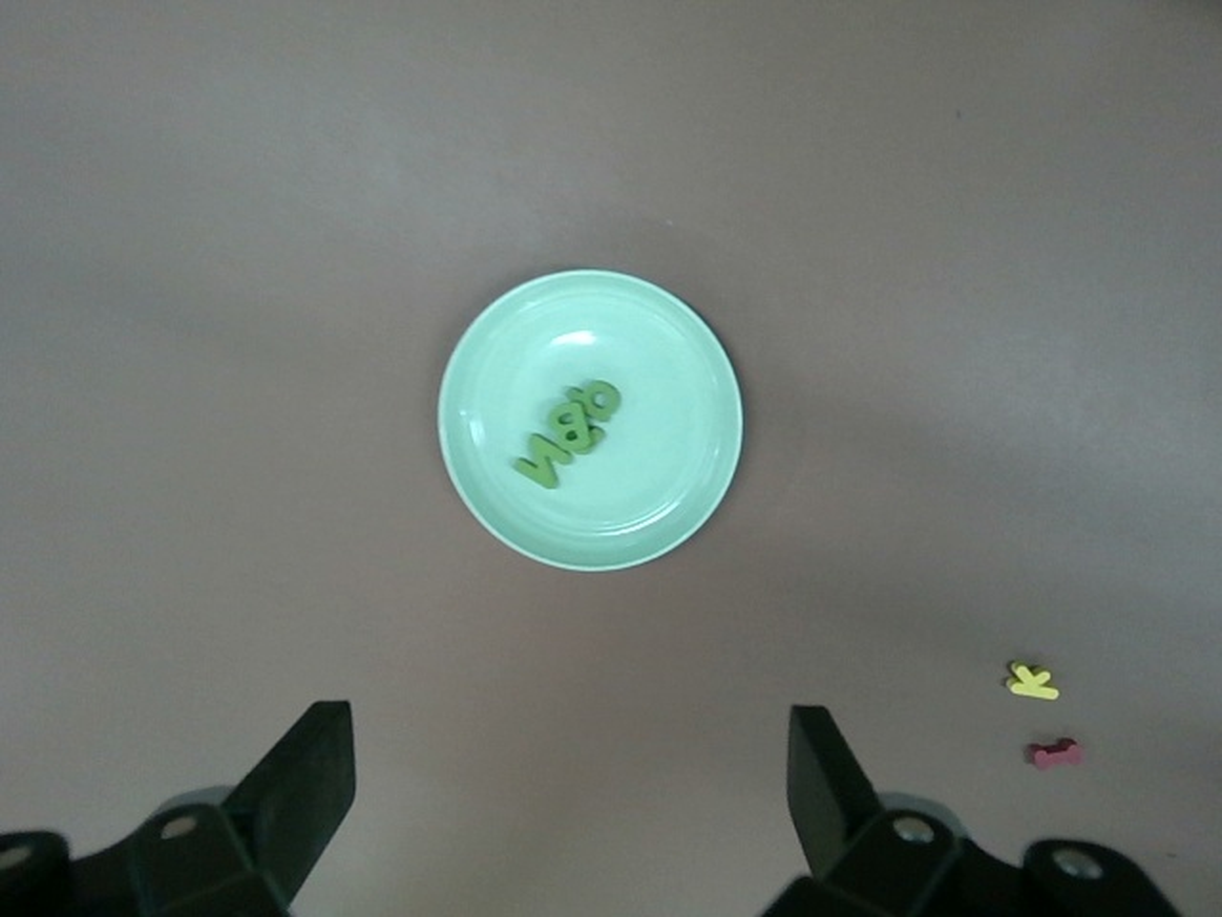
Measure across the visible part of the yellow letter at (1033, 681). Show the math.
Physical size ~ 3.9 cm
Edge pixels: (1006, 676), (1057, 686)
Size in pixels = sqrt((1057 - 1006)**2 + (686 - 676)**2) = 52 px
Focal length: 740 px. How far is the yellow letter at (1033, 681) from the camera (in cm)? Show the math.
Depth = focal length * physical size / size in pixels = 740 * 3.9 / 52 = 55.5 cm
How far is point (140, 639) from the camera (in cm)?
56.9
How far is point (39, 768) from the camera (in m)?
0.60
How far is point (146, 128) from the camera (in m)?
0.49
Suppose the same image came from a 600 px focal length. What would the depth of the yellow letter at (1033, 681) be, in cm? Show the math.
Depth = focal length * physical size / size in pixels = 600 * 3.9 / 52 = 45.0 cm
